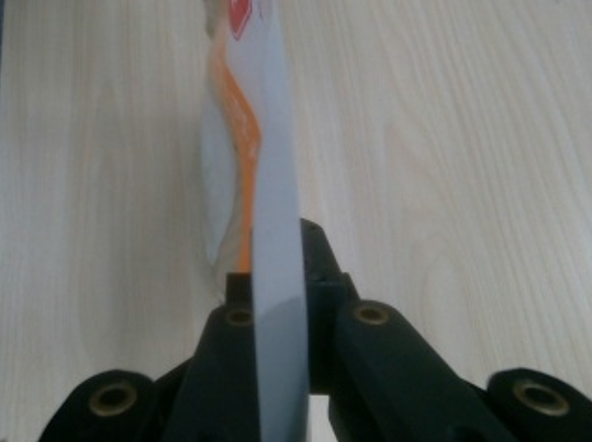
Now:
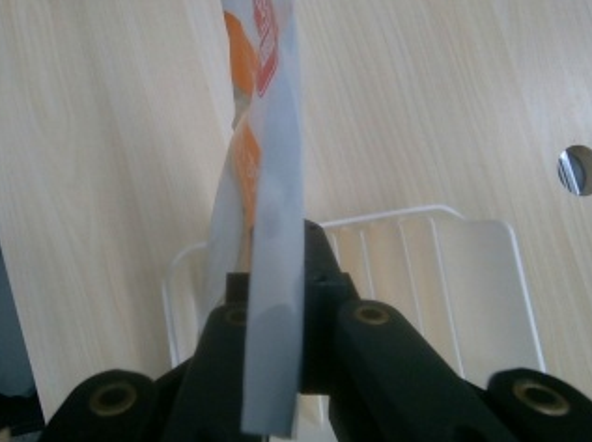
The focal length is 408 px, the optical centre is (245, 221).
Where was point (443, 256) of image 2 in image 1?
out of view
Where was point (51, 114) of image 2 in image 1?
[102, 314]
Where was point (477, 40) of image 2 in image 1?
out of view
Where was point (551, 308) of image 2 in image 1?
out of view
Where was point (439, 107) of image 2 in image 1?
out of view
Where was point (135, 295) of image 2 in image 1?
out of view
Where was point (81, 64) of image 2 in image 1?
[158, 245]
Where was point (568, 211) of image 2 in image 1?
out of view
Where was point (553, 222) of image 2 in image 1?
out of view
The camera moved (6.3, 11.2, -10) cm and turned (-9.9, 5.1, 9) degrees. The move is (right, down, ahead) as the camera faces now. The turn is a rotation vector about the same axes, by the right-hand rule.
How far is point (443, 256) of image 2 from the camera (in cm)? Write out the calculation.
Same point in image 1: out of view, so can't triangulate
Estimated depth: about 28.5 cm
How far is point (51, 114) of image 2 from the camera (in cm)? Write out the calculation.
Same point in image 1: (102, 314)
Lens distortion: small
With the camera's turn undone = (102, 314) rotated by (9.9, -5.1, -9) degrees = (76, 268)
Disparity in y = 268 - 114 = 154 px
Pixels from centre = 268 - 221 = 47 px
Depth = (focal length * move down - pixels from centre * move ahead) / disparity = (408 * 11.2 - 47 * (-10)) / 154 = (4569.6 - (-470)) / 154 = 5039.6 / 154 = 32.7 cm
